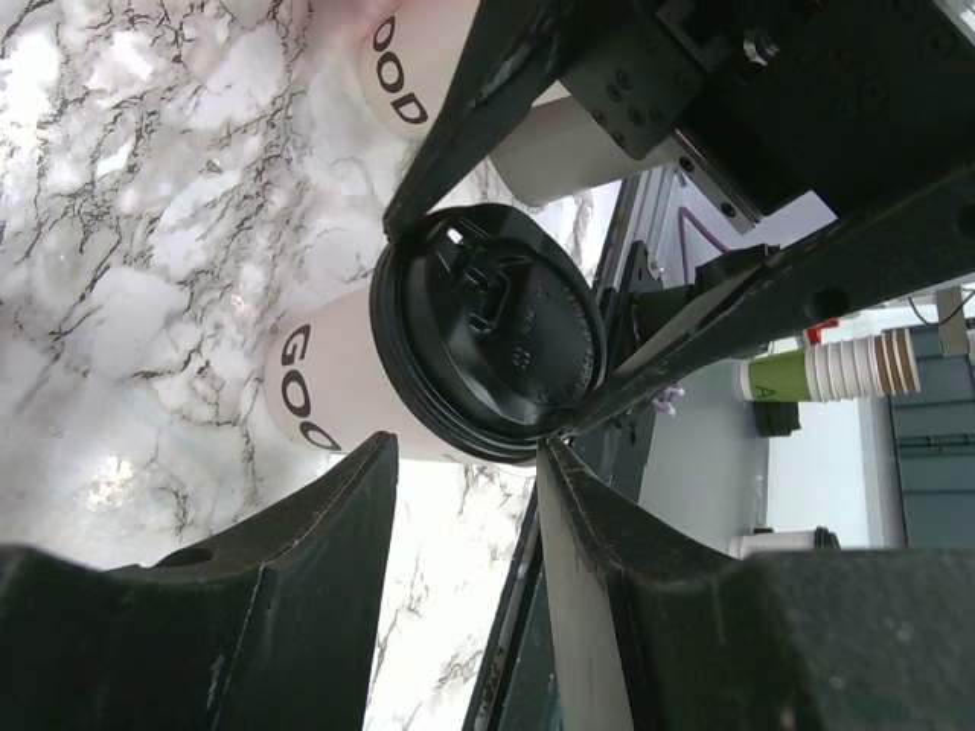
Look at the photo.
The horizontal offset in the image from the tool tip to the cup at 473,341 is 0.1 centimetres to the right.
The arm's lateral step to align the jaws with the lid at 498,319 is 0.9 centimetres to the right.
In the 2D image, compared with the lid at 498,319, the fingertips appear lower.
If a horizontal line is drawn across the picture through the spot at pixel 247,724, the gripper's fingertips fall above it.
